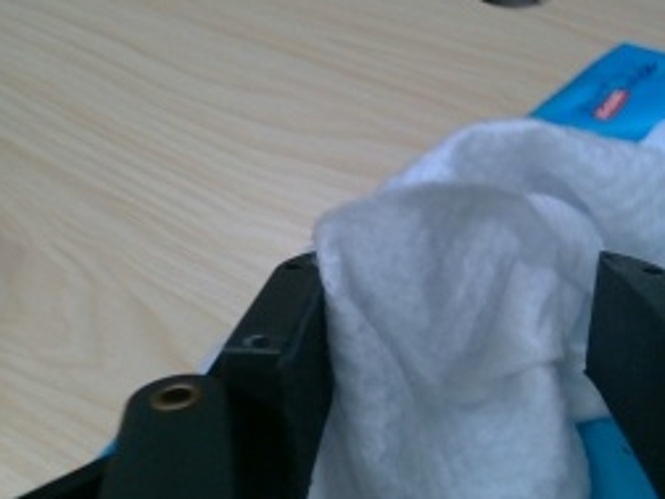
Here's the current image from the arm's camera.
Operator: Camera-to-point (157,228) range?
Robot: 23.1 cm
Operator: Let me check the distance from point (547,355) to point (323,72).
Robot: 22.2 cm
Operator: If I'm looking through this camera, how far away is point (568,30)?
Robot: 28.1 cm
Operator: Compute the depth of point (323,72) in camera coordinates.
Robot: 28.1 cm
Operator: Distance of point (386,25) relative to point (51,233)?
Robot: 18.8 cm
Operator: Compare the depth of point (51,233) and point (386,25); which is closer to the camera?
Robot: point (51,233)
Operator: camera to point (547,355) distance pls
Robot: 8.8 cm
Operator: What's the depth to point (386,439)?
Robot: 8.2 cm
